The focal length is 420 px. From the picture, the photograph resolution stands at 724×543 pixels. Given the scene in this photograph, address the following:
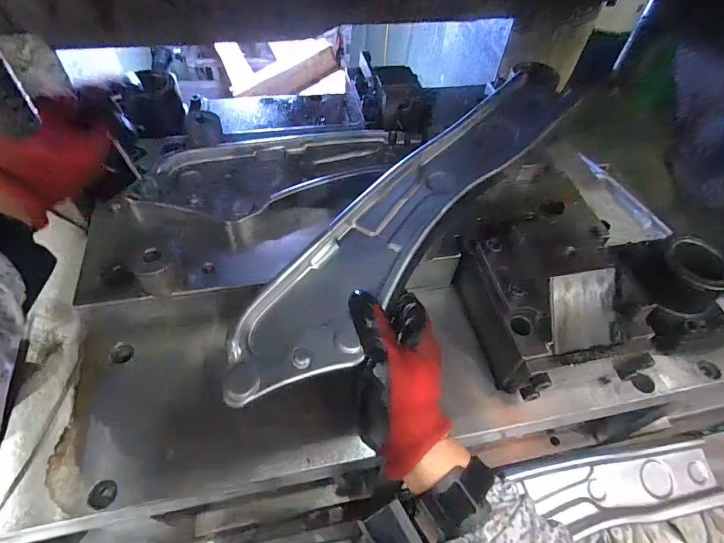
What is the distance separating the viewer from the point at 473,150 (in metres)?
0.44

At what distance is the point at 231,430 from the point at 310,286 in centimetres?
15.3

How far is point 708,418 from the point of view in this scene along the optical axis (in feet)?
2.25

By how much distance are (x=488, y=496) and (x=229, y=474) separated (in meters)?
0.23

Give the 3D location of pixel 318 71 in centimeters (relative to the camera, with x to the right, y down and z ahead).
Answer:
(-11.4, -51.8, 108.8)

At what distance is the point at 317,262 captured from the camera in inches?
15.67

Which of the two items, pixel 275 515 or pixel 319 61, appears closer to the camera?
pixel 275 515

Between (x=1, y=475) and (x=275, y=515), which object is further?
(x=275, y=515)

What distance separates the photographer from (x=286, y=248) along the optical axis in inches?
17.27

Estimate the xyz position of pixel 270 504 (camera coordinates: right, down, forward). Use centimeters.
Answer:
(-10.9, 27.7, 50.1)

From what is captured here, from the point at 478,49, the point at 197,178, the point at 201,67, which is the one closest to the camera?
the point at 197,178

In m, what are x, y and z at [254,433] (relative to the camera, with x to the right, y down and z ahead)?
(-0.102, 0.153, 0.398)

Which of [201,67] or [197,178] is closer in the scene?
[197,178]

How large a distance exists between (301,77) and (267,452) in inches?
37.82

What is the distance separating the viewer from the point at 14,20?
0.638ft

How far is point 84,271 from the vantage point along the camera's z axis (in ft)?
1.28

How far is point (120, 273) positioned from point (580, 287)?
1.357 feet

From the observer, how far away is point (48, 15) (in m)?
0.19

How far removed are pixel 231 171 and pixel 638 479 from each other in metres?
0.61

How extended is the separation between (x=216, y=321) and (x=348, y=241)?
0.15 meters

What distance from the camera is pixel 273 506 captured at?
0.50 meters

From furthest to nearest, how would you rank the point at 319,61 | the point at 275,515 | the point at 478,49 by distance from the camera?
the point at 319,61 > the point at 478,49 > the point at 275,515

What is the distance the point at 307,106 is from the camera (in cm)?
66.0
